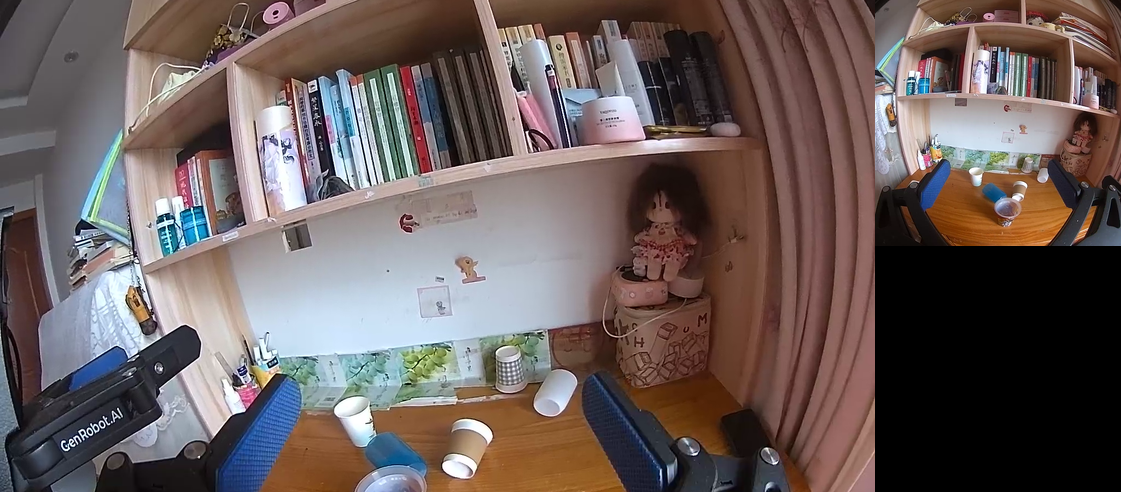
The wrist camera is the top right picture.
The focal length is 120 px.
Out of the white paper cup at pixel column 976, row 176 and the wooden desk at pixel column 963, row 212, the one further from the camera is the white paper cup.
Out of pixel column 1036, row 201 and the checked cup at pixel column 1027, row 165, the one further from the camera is the checked cup at pixel column 1027, row 165.
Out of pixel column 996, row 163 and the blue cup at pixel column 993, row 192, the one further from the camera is pixel column 996, row 163.
